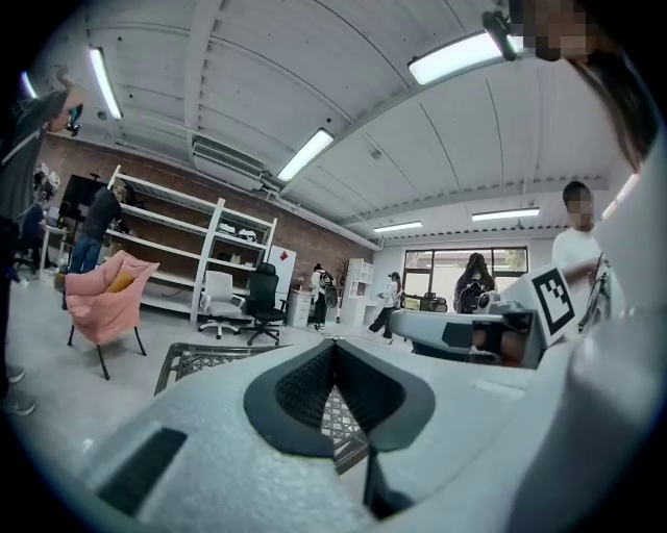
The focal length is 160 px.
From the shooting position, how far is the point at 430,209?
2.67m

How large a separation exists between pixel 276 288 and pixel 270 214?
5.538ft

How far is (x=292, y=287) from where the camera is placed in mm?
3640

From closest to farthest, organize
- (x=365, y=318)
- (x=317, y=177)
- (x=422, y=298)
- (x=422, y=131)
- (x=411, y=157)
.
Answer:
(x=422, y=131) < (x=411, y=157) < (x=317, y=177) < (x=422, y=298) < (x=365, y=318)

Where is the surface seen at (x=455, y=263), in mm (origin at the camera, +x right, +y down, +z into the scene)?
(3551, 13, 3936)

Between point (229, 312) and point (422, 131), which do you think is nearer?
point (422, 131)

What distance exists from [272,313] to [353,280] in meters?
2.86

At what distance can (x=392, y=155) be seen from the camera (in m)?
1.89

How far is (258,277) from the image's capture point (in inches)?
91.88

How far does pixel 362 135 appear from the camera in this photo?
1.67 meters

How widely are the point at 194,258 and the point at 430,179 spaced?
4305mm

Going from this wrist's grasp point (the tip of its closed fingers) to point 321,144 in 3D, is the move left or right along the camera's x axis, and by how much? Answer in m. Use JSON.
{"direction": "left", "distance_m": 0.158}

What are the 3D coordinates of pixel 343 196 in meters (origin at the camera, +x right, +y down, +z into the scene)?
(0.189, -1.455, 3.227)

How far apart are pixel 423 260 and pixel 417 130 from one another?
4.03 m

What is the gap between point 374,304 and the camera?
481.8 cm

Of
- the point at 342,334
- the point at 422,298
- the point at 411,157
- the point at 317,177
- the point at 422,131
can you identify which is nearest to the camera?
the point at 422,131

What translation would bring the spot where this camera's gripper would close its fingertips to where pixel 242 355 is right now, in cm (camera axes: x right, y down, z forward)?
(-40.2, 34.1, 44.8)

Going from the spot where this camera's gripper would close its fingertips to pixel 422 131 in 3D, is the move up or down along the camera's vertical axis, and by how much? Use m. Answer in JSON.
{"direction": "up", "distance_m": 1.607}

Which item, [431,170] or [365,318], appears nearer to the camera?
[431,170]

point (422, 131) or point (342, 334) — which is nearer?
point (422, 131)

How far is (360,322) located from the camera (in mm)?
4393

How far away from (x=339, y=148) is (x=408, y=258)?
13.999 feet

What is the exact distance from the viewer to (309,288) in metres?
3.94

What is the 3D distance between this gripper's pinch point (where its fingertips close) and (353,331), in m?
3.88

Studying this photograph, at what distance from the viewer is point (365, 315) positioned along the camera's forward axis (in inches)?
191.09

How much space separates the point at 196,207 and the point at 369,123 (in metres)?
3.06

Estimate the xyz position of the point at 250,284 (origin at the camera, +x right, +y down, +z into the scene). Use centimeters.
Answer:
(-128.5, 32.7, 222.5)
